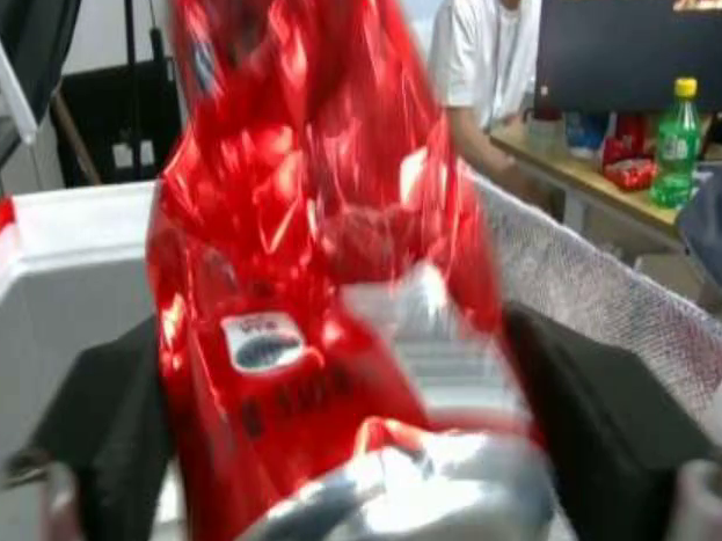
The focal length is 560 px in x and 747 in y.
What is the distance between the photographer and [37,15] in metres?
1.041

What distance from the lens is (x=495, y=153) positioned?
159.4 centimetres

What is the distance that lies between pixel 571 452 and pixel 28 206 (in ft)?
0.927

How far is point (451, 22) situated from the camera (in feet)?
5.690

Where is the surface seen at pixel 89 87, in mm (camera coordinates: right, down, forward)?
(-1215, -617, 2447)

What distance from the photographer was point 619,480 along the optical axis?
3.57 inches

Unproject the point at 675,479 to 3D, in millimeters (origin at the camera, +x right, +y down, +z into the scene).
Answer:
(46, 23, 87)

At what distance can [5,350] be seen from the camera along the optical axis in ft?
0.840

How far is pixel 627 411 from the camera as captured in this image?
0.314 feet

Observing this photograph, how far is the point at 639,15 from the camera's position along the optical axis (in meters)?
1.110

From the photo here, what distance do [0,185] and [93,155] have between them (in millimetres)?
1015

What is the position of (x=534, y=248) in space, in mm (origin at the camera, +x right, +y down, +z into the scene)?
(95, -9, 324)

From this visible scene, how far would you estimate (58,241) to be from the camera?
0.283m

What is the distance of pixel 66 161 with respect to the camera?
2.503m
